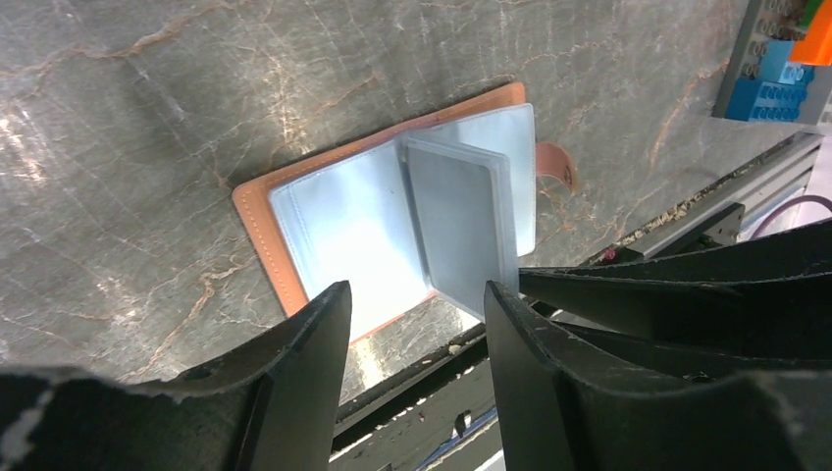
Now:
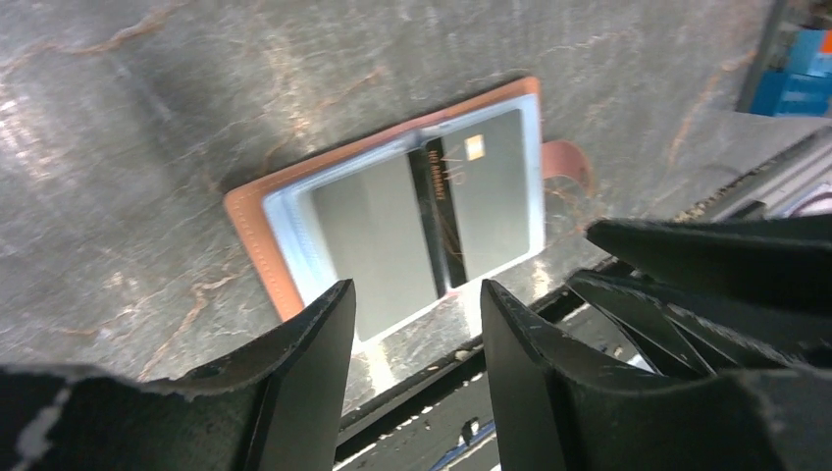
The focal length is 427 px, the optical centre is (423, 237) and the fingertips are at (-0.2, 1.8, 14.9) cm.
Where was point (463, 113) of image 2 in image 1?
[454, 116]
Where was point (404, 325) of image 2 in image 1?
[399, 317]
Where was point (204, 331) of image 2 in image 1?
[211, 319]
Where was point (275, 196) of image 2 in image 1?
[280, 191]
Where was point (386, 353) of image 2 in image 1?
[381, 344]
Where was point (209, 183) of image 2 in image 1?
[218, 178]
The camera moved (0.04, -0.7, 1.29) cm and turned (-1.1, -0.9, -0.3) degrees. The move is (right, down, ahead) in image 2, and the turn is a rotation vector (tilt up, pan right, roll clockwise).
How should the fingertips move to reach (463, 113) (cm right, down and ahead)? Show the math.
Same point in image 1: (454, 116)
Lens distortion: small
With the camera's turn undone = (454, 116) rotated by (1.1, 0.9, 0.3) degrees = (462, 107)
Disparity in y = 107 - 113 = -6 px, too small to triangulate
Depth ≈ 19.5 cm
Right of the camera = (x - centre x) · depth / focal length = (463 - 423) · 19.5 / 427 = 1.8 cm
Down from the camera = (y - centre y) · depth / focal length = (113 - 237) · 19.5 / 427 = -5.7 cm
From the fingertips = (right, down, depth) - fingertips = (1.8, -5.7, 19.5) - (-0.2, 1.8, 14.9) = (2.0, -7.5, 4.6) cm
If I closed now, would that point be between the fingertips? no
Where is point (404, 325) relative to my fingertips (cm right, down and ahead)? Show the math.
Same point in image 1: (399, 317)
Lens distortion: small
With the camera's turn undone = (399, 317) rotated by (1.1, 0.9, 0.3) degrees = (405, 308)
Disparity in y = 308 - 325 = -17 px
Pixels from centre = 308 - 237 = 71 px
Depth = (focal length · move down - pixels from centre · move ahead) / disparity = (427 · (-0.7) - 71 · 1.29) / (-17) = (-298.9 - 91.59) / (-17) = -390.49 / (-17) = 23.0 cm
Right of the camera = (x - centre x) · depth / focal length = (404 - 423) · 23.0 / 427 = -1.0 cm
Down from the camera = (y - centre y) · depth / focal length = (325 - 237) · 23.0 / 427 = 4.7 cm
From the fingertips = (right, down, depth) - fingertips = (-1.0, 4.7, 23.0) - (-0.2, 1.8, 14.9) = (-0.8, 2.9, 8.1) cm
If I closed now, would that point be between the fingertips? no
